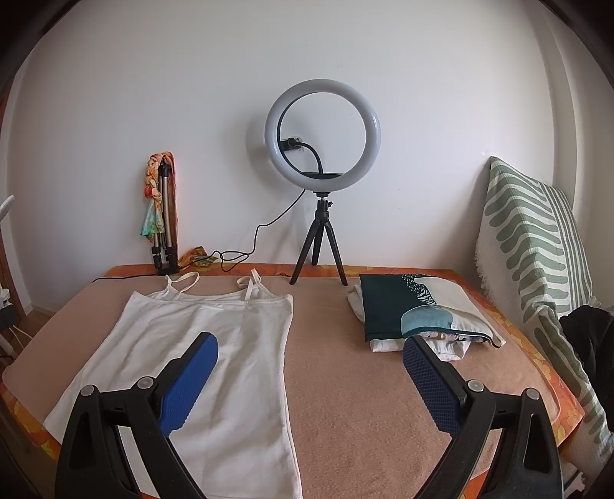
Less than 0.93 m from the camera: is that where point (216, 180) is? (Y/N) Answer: Y
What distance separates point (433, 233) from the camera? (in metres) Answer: 0.664
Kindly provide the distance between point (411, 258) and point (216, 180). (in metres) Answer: 0.620
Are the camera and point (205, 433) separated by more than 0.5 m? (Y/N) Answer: N
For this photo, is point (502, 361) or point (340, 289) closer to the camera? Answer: point (502, 361)
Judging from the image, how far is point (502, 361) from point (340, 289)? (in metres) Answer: 0.399
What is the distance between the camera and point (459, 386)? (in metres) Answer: 0.064
